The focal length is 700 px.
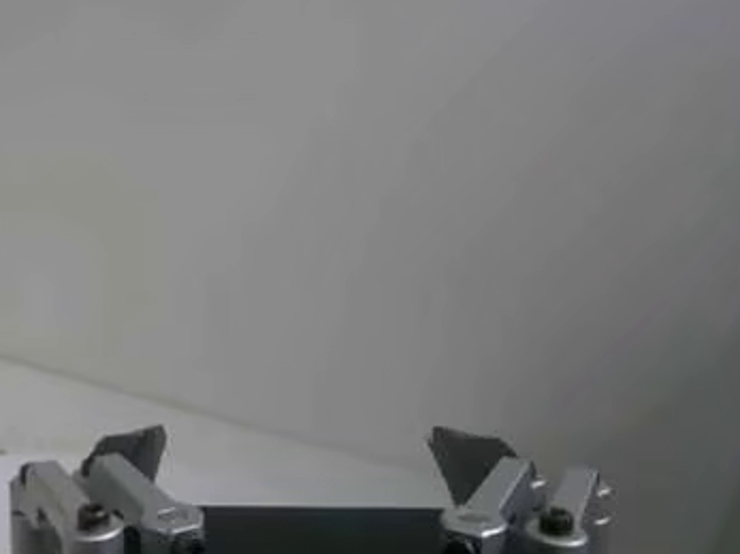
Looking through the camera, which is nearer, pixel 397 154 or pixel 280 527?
pixel 280 527

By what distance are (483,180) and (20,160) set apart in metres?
0.36

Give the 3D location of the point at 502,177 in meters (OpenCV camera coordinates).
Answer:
(0.098, -0.076, 0.552)

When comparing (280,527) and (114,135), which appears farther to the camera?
(114,135)

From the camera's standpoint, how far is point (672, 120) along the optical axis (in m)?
0.55

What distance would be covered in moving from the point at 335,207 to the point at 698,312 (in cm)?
29.3

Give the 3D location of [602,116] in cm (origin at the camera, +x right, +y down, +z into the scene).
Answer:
(17.0, -12.0, 54.9)

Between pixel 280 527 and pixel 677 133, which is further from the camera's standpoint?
pixel 677 133

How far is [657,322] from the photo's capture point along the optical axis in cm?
58.2

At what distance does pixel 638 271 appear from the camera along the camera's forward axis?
1.882 ft

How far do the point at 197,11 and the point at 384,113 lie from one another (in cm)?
16.2

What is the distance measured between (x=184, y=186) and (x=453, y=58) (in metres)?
0.23

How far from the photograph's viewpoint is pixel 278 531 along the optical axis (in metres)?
0.16

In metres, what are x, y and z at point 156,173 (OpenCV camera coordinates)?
(-0.168, -0.082, 0.532)

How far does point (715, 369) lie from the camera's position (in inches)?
23.34

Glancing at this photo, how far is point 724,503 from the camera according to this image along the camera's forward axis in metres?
0.61

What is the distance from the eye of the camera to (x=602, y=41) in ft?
1.77

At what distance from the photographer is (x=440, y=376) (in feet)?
1.89

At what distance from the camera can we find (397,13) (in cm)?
52.4

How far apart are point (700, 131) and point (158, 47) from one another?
41.2 cm

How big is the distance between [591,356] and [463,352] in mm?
100
